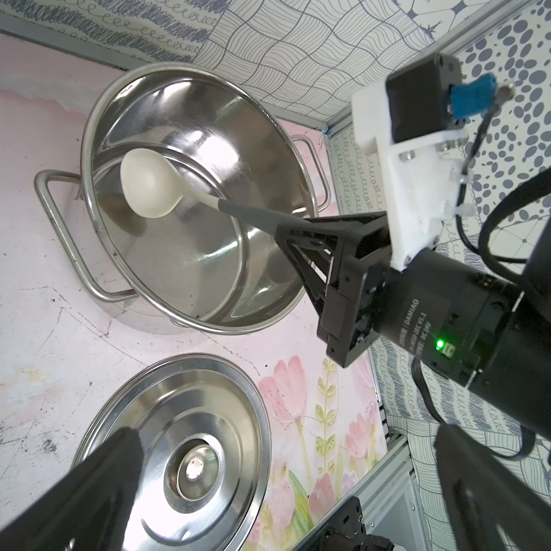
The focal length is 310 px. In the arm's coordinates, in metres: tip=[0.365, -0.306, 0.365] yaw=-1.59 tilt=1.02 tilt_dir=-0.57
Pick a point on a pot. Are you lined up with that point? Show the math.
Pot: pixel (209, 274)
Where the gripper would land if lowered straight down: (86, 401)
Gap right in the picture ~ 0.129 m
Gap up in the picture ~ 0.166 m
Picture right, in the arm's axes = (cos(yaw), sin(yaw)) = (cos(-1.59), sin(-1.59)) = (-0.019, -1.000)
Picture up, in the arm's axes = (-sin(yaw), cos(yaw)) = (1.000, -0.019)
Move = gap right * picture right + gap up * picture up = 0.129 * (-0.019, -1.000) + 0.166 * (1.000, -0.019) = (0.164, -0.132) m
Target = tip + move = (0.365, -0.306) + (0.164, -0.132) = (0.529, -0.438) m
Length of the move = sqrt(0.164**2 + (-0.132)**2) = 0.211 m
Lined up (within 0.02 m)? 0.211 >= 0.02, so no
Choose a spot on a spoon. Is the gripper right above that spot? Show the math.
Spoon: pixel (154, 184)
Where the gripper would land if lowered straight down: (86, 401)
Gap right in the picture ~ 0.017 m
Gap up in the picture ~ 0.231 m
Picture right, in the arm's axes = (cos(yaw), sin(yaw)) = (cos(-1.59), sin(-1.59)) = (-0.019, -1.000)
Picture up, in the arm's axes = (-sin(yaw), cos(yaw)) = (1.000, -0.019)
Move = gap right * picture right + gap up * picture up = 0.017 * (-0.019, -1.000) + 0.231 * (1.000, -0.019) = (0.231, -0.021) m
Target = tip + move = (0.365, -0.306) + (0.231, -0.021) = (0.596, -0.327) m
Length of the move = sqrt(0.231**2 + (-0.021)**2) = 0.232 m
Lined up (within 0.02 m)? 0.232 >= 0.02, so no
